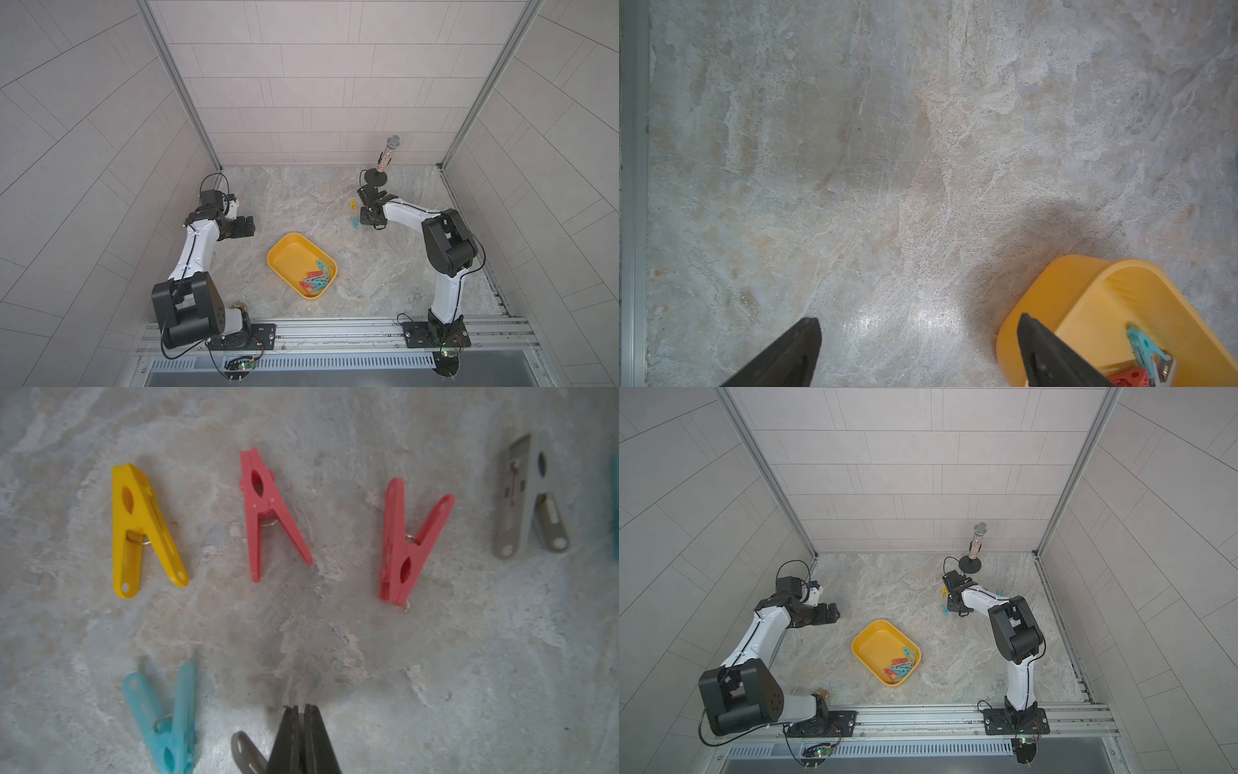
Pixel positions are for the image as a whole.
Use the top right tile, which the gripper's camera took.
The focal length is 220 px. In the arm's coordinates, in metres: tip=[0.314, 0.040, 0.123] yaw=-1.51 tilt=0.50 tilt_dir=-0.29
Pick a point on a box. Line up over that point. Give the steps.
Box: pixel (1054, 284)
Going straight down, the gripper lands at: (900, 258)
Gap right in the image ≈ 0.135 m
Gap up in the image ≈ -0.021 m
Image right, in the arm's axes = (cos(yaw), sin(yaw)) = (cos(-1.51), sin(-1.51)) = (0.061, -0.998)
Image up, in the arm's axes = (-sin(yaw), cos(yaw)) = (0.998, 0.061)
Move = gap right * image right + gap up * image up = 0.135 * (0.061, -0.998) + (-0.021) * (0.998, 0.061) = (-0.013, -0.136) m
Target = tip + move = (0.314, 0.040) + (-0.013, -0.136) = (0.301, -0.096) m
Length of the move = sqrt((-0.013)^2 + (-0.136)^2) = 0.137 m
Lined up to begin with (within 0.02 m)? 0.137 >= 0.02, so no
